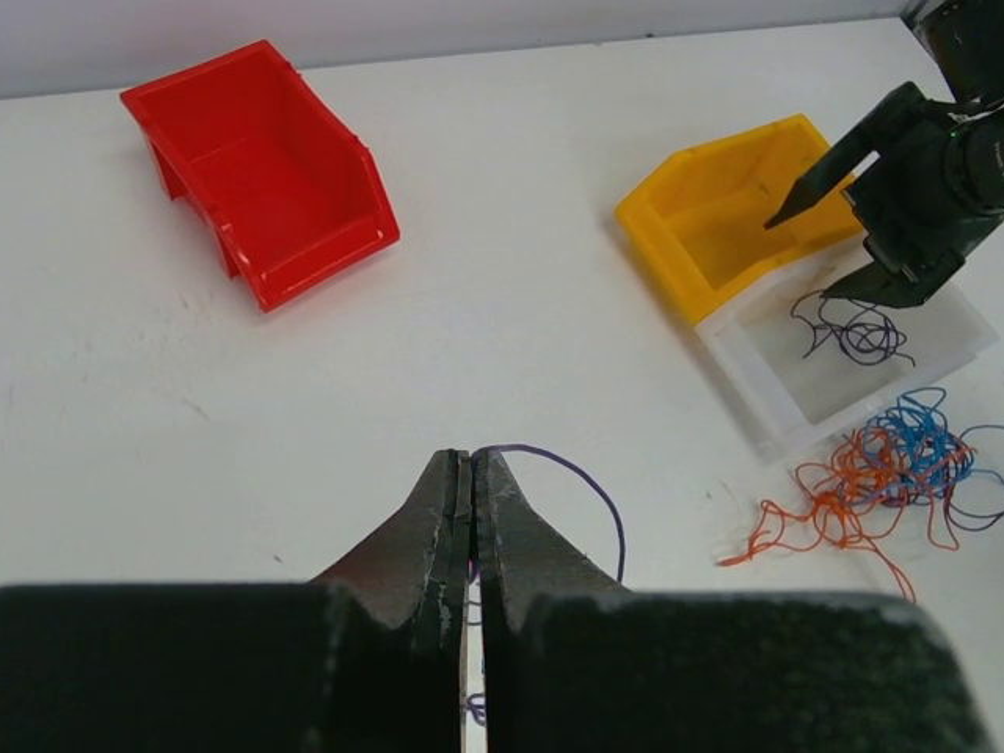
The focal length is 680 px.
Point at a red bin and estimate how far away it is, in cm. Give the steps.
Position in the image: (272, 171)
Edges: (207, 63), (326, 277)
Size in pixels = √((326 - 207)² + (277 - 63)²) = 245 px
Physical size ≈ 18.2 cm
Depth = focal length × physical size / size in pixels = 680 × 18.2 / 245 = 50.5 cm
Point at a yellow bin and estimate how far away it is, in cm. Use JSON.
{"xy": [692, 215], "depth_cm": 59.8}
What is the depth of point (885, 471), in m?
0.512
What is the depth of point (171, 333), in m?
0.487
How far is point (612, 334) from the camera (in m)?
0.538
